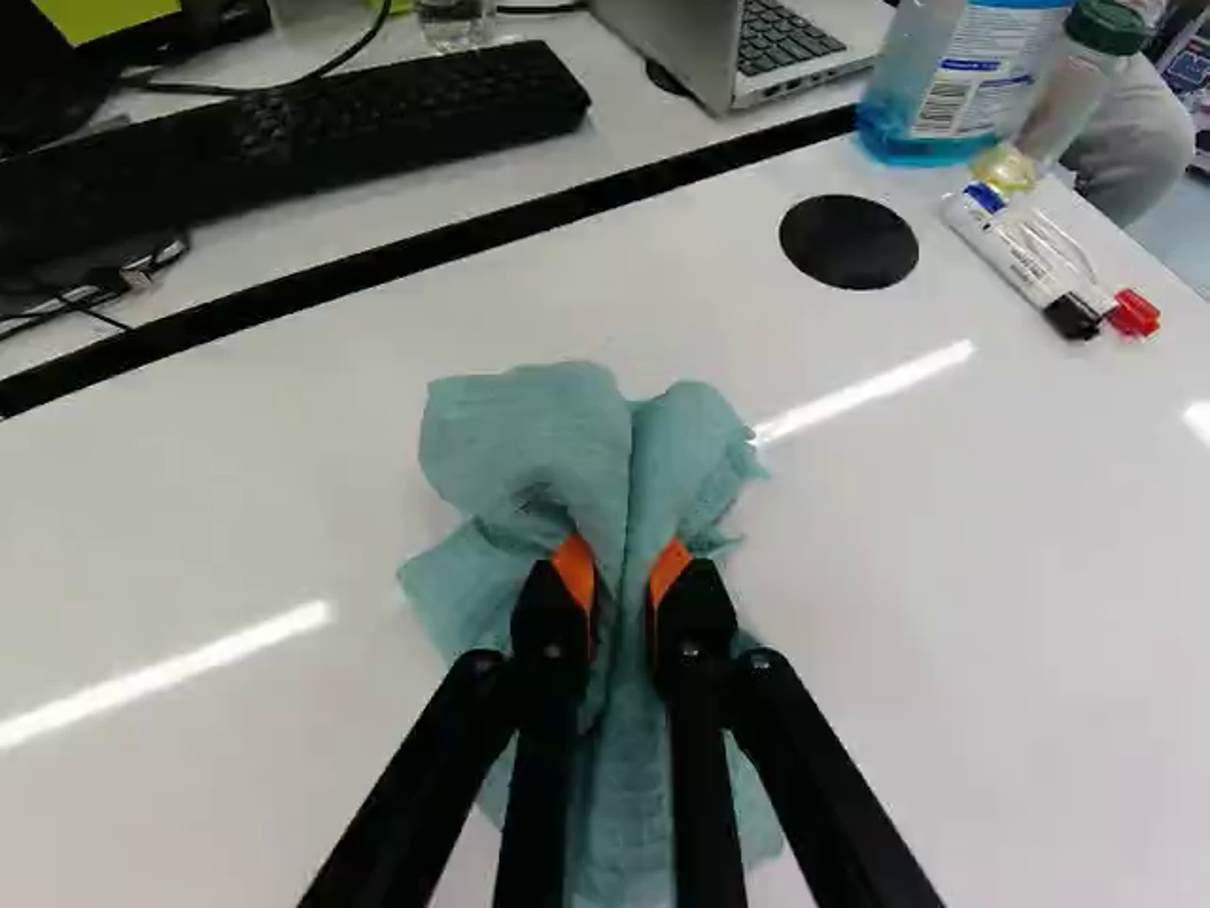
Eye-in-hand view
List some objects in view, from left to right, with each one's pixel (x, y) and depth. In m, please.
black keyboard: [212, 161], 0.284 m
silver laptop: [730, 55], 0.299 m
black keyboard: [774, 34], 0.365 m
blue liquid bottle: [951, 78], 0.272 m
clear bottle: [1099, 40], 0.229 m

